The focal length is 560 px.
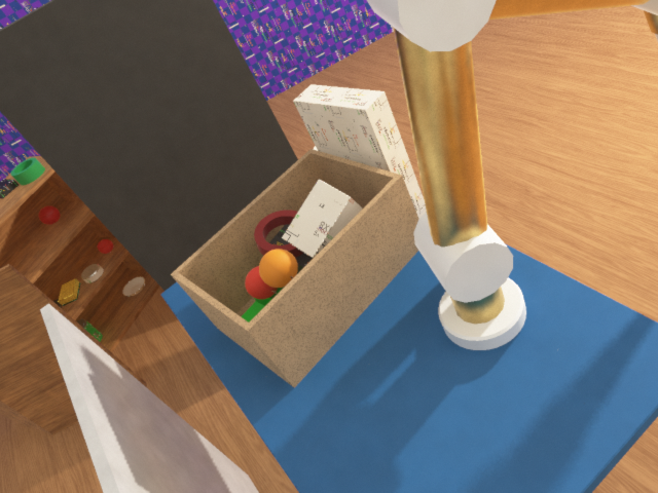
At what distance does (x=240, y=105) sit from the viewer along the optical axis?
1589 mm

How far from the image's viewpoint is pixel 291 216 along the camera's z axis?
1078 millimetres

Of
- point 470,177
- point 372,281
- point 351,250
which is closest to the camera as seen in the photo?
point 470,177

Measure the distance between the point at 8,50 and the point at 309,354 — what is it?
94.9 centimetres

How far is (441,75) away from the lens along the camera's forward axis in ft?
1.945

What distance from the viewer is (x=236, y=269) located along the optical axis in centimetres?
112.0

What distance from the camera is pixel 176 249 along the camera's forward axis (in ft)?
5.459

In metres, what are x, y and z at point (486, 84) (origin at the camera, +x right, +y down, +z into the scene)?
(0.790, -0.810, 2.740)

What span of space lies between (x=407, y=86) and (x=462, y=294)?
30.8cm

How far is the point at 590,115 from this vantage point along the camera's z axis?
7.465 feet

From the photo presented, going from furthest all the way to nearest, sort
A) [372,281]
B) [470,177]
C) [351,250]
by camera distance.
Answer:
[372,281] > [351,250] > [470,177]

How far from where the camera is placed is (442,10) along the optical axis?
1.747 ft

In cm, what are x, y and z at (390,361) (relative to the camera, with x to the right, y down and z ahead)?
(10.2, 19.1, 92.4)

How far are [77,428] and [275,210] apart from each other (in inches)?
60.58

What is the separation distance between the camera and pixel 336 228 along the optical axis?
0.951 m

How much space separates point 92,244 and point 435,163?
2281mm

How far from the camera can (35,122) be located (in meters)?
1.339

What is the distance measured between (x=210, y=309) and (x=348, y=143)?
399 millimetres

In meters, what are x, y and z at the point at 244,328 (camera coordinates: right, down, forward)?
(-0.130, 0.126, 0.865)

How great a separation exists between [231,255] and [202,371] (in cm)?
115.5

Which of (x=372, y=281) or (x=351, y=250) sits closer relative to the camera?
(x=351, y=250)
